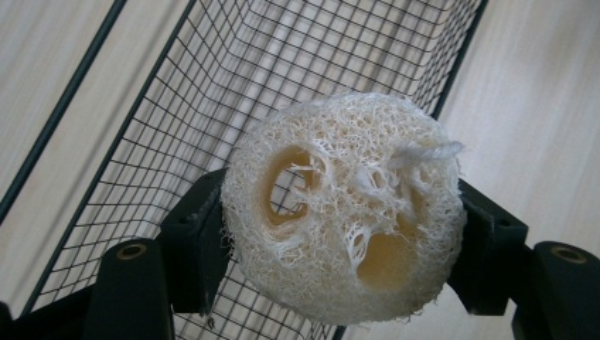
Which is the more distant of the pale loofah slice at [344, 207] and the surface at [248, 312]? Tell me briefly.
=> The surface at [248, 312] is farther.
Checking: how far is the surface at [317, 135] from the pale loofah slice at [344, 207]? Tell me briefly.
=> About 0.018 m.
Tell me the distance between the camera and the surface at [357, 61]. Tell me briefly.
=> Somewhere near 0.242 m.
Would you say the surface at [317, 135] or the surface at [225, 123] is farther from the camera? Tell me briefly.
=> The surface at [225, 123] is the farther one.
